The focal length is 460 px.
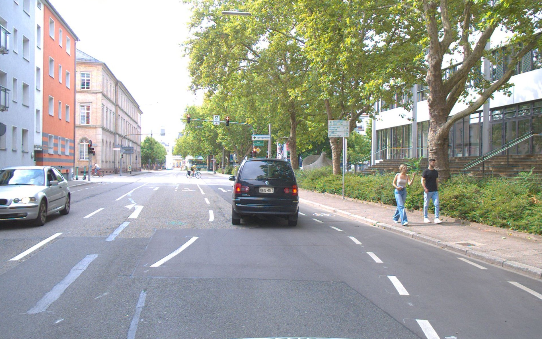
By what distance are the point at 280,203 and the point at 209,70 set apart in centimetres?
2012

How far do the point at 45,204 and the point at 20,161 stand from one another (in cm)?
1914

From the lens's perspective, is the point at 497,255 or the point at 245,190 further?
the point at 245,190

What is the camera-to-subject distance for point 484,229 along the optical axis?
1131cm

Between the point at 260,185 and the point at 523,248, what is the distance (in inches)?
229

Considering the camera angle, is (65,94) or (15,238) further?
(65,94)

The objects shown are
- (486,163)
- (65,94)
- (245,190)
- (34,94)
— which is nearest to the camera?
(245,190)

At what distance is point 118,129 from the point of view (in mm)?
73330

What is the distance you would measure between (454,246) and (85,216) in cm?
1011

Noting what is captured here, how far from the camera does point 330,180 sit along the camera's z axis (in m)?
24.9

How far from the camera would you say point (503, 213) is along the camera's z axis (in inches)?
443

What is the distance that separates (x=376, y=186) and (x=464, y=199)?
16.6 feet

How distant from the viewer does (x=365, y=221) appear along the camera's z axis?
13983 millimetres

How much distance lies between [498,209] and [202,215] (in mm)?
8359

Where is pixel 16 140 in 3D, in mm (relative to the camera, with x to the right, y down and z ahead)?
(-15205, -1674, 27613)

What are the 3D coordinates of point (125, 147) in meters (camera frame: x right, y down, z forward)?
(-23.60, -3.45, 74.84)

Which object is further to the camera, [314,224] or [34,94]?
[34,94]

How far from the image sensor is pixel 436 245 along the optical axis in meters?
9.80

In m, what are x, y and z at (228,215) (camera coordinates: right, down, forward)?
(-1.34, 1.37, 14.52)

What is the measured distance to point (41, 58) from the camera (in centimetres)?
3326

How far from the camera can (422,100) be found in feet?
134

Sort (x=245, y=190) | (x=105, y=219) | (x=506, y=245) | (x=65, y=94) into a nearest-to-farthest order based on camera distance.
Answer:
1. (x=506, y=245)
2. (x=245, y=190)
3. (x=105, y=219)
4. (x=65, y=94)

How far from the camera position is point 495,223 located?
37.6 ft
